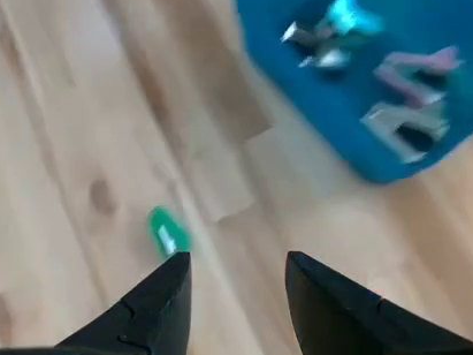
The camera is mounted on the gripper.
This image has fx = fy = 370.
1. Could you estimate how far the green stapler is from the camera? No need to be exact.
roughly 11 in
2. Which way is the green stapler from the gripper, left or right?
left
